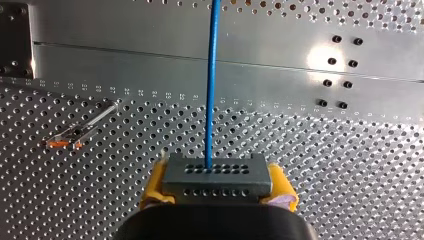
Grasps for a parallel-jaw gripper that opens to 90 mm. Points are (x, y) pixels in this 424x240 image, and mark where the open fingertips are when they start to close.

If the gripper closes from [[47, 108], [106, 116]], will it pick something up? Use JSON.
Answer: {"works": false, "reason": "misses"}

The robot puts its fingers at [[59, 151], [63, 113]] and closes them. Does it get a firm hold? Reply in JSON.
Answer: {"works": true}

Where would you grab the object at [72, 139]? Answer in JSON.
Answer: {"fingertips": [[46, 130], [104, 139]]}

